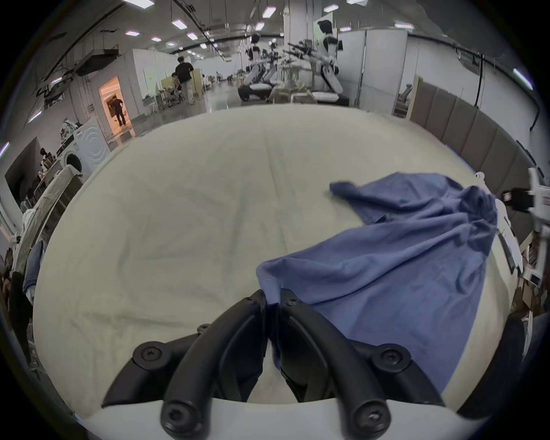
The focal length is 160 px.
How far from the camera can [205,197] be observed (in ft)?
0.849

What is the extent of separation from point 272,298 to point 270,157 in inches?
12.10

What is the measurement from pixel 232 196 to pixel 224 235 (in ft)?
0.256

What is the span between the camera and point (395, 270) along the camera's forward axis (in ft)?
0.546

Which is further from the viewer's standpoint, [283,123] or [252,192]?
[283,123]

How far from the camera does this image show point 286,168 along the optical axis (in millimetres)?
311

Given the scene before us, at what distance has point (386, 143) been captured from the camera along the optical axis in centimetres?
45.1

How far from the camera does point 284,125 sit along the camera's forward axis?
48.3cm

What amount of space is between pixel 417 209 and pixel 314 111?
648 millimetres

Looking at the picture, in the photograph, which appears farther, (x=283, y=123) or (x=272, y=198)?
(x=283, y=123)

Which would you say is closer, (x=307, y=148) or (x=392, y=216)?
(x=392, y=216)

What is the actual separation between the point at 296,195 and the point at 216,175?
16.2 cm

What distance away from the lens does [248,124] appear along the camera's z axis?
49.6 centimetres

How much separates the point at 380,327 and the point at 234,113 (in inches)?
32.49

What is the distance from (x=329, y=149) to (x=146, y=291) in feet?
1.525

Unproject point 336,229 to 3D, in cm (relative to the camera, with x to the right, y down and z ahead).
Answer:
(8.5, 1.2, 21.8)

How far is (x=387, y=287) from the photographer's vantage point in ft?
0.503

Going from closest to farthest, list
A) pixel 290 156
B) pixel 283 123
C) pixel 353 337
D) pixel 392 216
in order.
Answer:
pixel 353 337, pixel 392 216, pixel 290 156, pixel 283 123

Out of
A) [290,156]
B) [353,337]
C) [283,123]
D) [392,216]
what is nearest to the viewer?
[353,337]

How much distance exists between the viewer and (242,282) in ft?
0.560

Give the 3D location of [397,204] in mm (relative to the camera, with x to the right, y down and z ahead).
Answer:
(206, -27, 225)

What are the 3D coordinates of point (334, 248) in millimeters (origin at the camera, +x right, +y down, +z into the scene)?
(69, 32, 181)

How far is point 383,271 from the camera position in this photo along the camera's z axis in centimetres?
15.9
